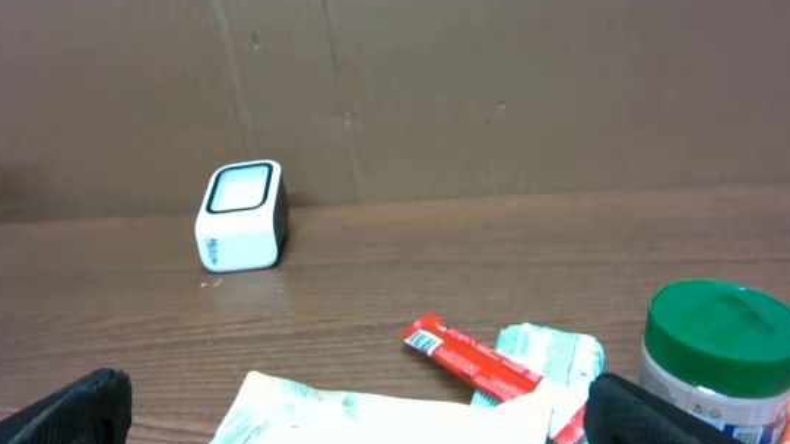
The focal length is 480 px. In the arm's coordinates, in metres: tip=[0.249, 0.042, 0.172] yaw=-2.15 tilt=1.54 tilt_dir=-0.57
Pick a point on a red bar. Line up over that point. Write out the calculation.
Red bar: at (472, 355)
Where the gripper would land: below the picture
Error right in the picture ≈ 0.052 m
Error up in the picture ≈ 0.181 m
Picture right, in the arm's axes = (cos(yaw), sin(yaw)) = (cos(-2.15), sin(-2.15)) = (-0.547, -0.837)
Picture up, in the arm's axes = (-sin(yaw), cos(yaw)) = (0.837, -0.547)
Move = error right × picture right + error up × picture up = 0.052 × (-0.547, -0.837) + 0.181 × (0.837, -0.547) = (0.123, -0.143) m
Target = tip + move = (0.249, 0.042) + (0.123, -0.143) = (0.372, -0.101) m
Distance to move = √(0.123² + (-0.143)²) = 0.189 m
Lined up to begin with (within 0.02 m)? 0.189 ≥ 0.02, so no
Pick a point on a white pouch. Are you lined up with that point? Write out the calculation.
White pouch: at (380, 435)
Where the gripper would land: below the picture
Error right in the picture ≈ -0.012 m
Error up in the picture ≈ 0.112 m
Picture right, in the arm's axes = (cos(yaw), sin(yaw)) = (cos(-2.15), sin(-2.15)) = (-0.547, -0.837)
Picture up, in the arm's axes = (-sin(yaw), cos(yaw)) = (0.837, -0.547)
Move = error right × picture right + error up × picture up = -0.012 × (-0.547, -0.837) + 0.112 × (0.837, -0.547) = (0.100, -0.051) m
Target = tip + move = (0.249, 0.042) + (0.100, -0.051) = (0.349, -0.009) m
Distance to move = √(0.100² + (-0.051)²) = 0.112 m
Lined up (within 0.02 m)? 0.112 ≥ 0.02, so no
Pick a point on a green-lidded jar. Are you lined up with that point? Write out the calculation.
Green-lidded jar: at (723, 355)
Where the gripper would land: below the picture
Error right in the picture ≈ 0.145 m
Error up in the picture ≈ 0.090 m
Picture right, in the arm's axes = (cos(yaw), sin(yaw)) = (cos(-2.15), sin(-2.15)) = (-0.547, -0.837)
Picture up, in the arm's axes = (-sin(yaw), cos(yaw)) = (0.837, -0.547)
Move = error right × picture right + error up × picture up = 0.145 × (-0.547, -0.837) + 0.090 × (0.837, -0.547) = (-0.004, -0.171) m
Target = tip + move = (0.249, 0.042) + (-0.004, -0.171) = (0.245, -0.129) m
Distance to move = √((-0.004)² + (-0.171)²) = 0.171 m
Lined up (within 0.02 m)? 0.171 ≥ 0.02, so no
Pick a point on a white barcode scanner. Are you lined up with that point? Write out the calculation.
White barcode scanner: at (244, 216)
Where the gripper would land: below the picture
Error right in the picture ≈ -0.153 m
Error up in the picture ≈ 0.397 m
Picture right, in the arm's axes = (cos(yaw), sin(yaw)) = (cos(-2.15), sin(-2.15)) = (-0.547, -0.837)
Picture up, in the arm's axes = (-sin(yaw), cos(yaw)) = (0.837, -0.547)
Move = error right × picture right + error up × picture up = -0.153 × (-0.547, -0.837) + 0.397 × (0.837, -0.547) = (0.416, -0.089) m
Target = tip + move = (0.249, 0.042) + (0.416, -0.089) = (0.665, -0.047) m
Distance to move = √(0.416² + (-0.089)²) = 0.425 m
Lined up (within 0.02 m)? 0.425 ≥ 0.02, so no
